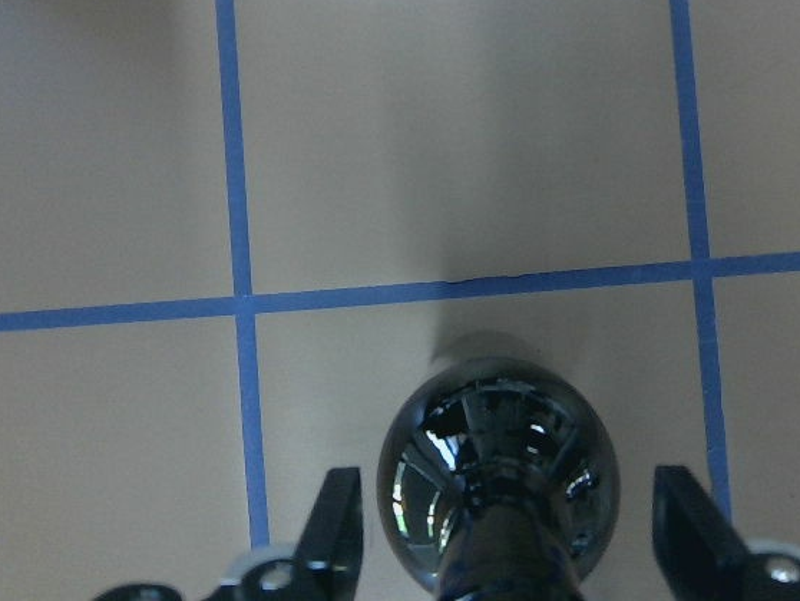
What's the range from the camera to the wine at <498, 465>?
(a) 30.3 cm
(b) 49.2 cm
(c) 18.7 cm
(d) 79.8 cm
c
